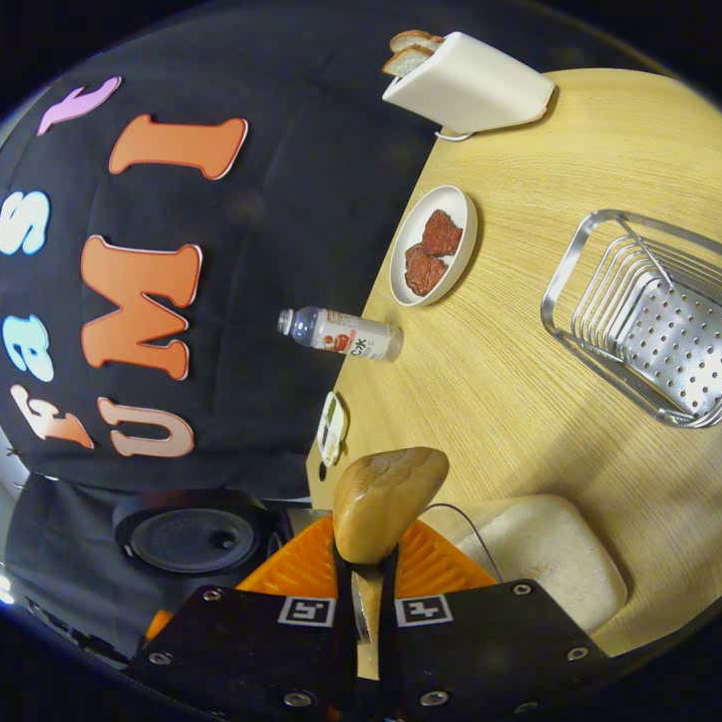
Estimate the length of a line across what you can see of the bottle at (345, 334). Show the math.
Actual size ≈ 18.9 cm
Edges: (277, 320), (401, 346)
Size in pixels = √((401 - 277)² + (346 - 320)²) = 127 px
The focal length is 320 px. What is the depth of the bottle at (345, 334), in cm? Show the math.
Distance from the camera = focal length · actual size / size in pixels = 320 · 18.9 / 127 = 47.6 cm
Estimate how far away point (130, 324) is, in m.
0.589
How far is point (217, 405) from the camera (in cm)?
78.8
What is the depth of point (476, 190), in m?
0.356
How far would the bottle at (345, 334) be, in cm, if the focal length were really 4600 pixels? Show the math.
Distance from the camera = focal length · actual size / size in pixels = 4600 · 18.9 / 127 = 684.6 cm
